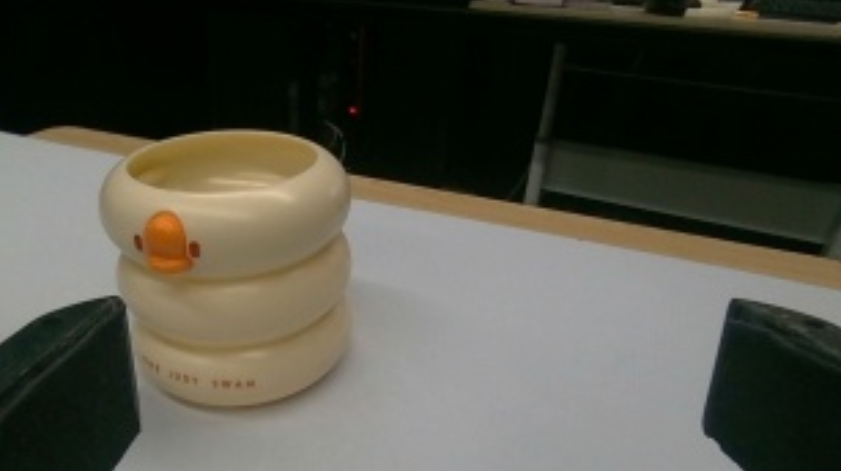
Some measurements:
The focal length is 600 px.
To pick up the cream ribbed holder, how wide is it across in cm? Leave out the unit. 9.4
